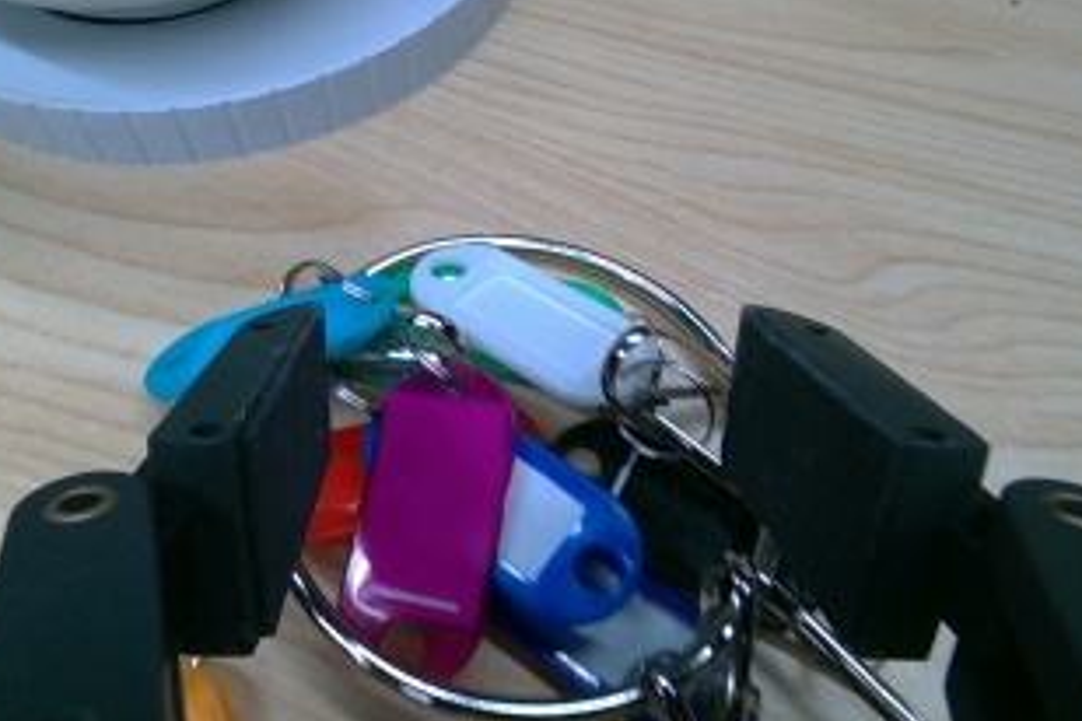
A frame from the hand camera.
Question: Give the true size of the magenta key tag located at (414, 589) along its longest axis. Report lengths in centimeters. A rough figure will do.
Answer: 5 centimeters

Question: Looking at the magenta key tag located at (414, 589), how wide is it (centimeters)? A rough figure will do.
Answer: 2 centimeters

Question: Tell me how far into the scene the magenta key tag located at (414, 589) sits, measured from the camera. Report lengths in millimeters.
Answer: 106 millimeters

